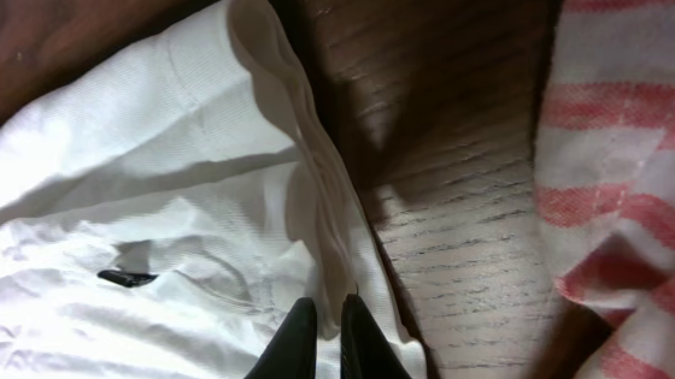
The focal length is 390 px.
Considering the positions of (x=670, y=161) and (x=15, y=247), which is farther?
(x=15, y=247)

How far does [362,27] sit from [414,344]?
0.10 m

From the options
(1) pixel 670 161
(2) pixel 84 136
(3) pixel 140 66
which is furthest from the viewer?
(2) pixel 84 136

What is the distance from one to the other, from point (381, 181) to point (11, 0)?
13.2 cm

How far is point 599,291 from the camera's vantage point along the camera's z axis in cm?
9.0

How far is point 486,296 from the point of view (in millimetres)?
118

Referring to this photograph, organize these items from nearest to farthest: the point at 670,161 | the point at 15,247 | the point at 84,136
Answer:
the point at 670,161 → the point at 84,136 → the point at 15,247

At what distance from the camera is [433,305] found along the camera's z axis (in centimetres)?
12.6

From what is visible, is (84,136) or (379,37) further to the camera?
(84,136)

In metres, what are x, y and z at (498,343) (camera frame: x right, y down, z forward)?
(0.051, 0.049, 0.125)

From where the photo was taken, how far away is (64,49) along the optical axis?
12.4 cm

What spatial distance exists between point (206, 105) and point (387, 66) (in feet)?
0.16

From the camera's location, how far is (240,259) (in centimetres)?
12.2

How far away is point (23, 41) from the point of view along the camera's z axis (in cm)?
12.8

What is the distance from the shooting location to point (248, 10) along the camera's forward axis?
9.1cm

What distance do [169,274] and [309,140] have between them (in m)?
0.07

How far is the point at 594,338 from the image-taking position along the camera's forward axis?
0.369 feet

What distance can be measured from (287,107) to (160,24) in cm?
4.6

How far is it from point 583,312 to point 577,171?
0.05 metres

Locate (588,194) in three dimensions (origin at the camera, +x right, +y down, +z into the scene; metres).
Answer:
(0.051, 0.001, 0.079)

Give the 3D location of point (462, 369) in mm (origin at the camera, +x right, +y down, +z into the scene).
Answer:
(43, 62, 136)

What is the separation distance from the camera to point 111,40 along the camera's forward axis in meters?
0.12

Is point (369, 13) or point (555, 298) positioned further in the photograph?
point (555, 298)
